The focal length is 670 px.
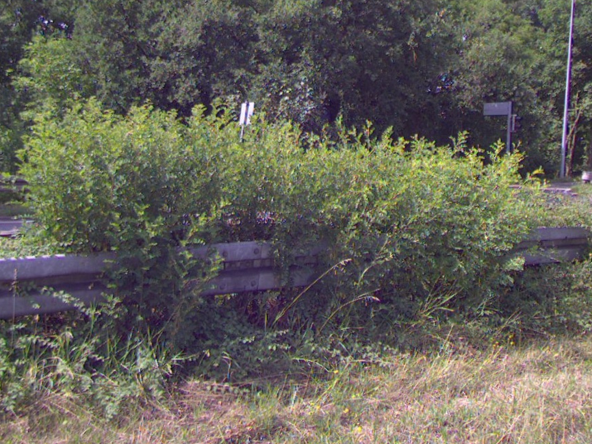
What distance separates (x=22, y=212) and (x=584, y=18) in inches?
1360

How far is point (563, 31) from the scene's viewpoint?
34.7 metres

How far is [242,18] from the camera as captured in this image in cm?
2284

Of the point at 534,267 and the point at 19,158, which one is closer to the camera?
the point at 19,158

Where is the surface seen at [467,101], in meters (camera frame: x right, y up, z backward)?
(7.36, 5.01, -29.30)

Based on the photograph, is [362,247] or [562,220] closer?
[362,247]

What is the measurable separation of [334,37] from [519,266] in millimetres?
17107

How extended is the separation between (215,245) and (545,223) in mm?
3216

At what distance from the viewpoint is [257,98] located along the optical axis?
20.4 metres

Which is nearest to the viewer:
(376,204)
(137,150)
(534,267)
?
(137,150)

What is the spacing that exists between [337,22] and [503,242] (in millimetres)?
20418

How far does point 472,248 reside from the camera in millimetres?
4834

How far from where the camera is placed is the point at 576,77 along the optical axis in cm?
3590

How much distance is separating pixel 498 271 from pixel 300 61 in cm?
1722

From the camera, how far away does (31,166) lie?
134 inches

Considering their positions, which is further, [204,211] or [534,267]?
[534,267]

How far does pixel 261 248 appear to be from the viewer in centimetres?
416

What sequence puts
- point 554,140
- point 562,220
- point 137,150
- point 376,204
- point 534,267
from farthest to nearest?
point 554,140, point 562,220, point 534,267, point 376,204, point 137,150

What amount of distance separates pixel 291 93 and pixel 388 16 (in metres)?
4.46

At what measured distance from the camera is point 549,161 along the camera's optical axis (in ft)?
115

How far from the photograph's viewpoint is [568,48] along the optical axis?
34020 millimetres

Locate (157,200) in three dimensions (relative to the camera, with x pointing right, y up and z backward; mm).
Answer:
(-811, 120, -3869)

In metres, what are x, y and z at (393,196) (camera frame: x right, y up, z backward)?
(0.66, 0.17, -4.67)
